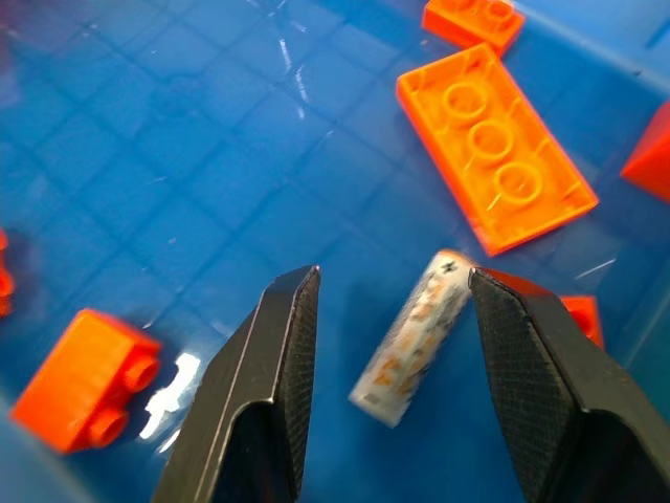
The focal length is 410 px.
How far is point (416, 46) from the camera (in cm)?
15.4
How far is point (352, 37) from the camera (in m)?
0.158
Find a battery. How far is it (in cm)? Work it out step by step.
Pixel: (389, 381)
Edge pixels: (371, 414), (465, 256)
Size in the image = √((465 - 371)² + (414 - 256)²) = 184 px
Real size ≈ 4.8 cm
Depth = focal length · real size / size in the image = 410 · 4.8 / 184 = 10.7 cm
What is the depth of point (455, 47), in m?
0.154
